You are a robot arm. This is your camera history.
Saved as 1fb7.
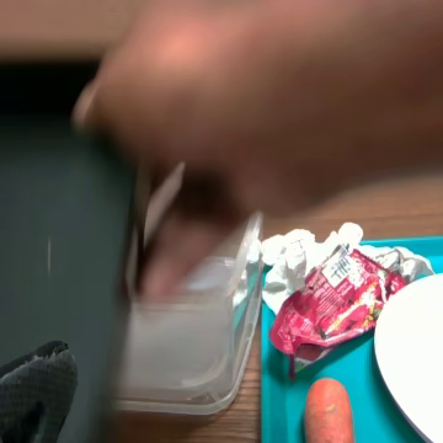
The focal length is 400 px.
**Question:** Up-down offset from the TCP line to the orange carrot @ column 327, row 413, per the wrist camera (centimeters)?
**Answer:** 13.4 centimetres down.

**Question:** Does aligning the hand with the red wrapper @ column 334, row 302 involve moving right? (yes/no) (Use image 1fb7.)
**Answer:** Yes.

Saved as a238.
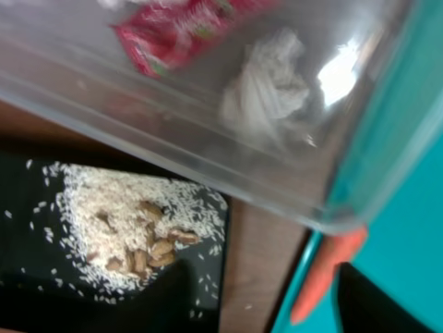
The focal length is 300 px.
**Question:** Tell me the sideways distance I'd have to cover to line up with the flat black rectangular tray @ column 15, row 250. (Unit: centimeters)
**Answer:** 25.1 centimetres left.

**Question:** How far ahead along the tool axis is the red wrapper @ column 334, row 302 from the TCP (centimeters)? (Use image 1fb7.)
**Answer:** 19.0 centimetres.

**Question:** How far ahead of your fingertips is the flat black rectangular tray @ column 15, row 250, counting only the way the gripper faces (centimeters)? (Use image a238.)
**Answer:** 16.0 centimetres.

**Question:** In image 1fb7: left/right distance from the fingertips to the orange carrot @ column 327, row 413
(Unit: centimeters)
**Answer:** 3.7 centimetres right.

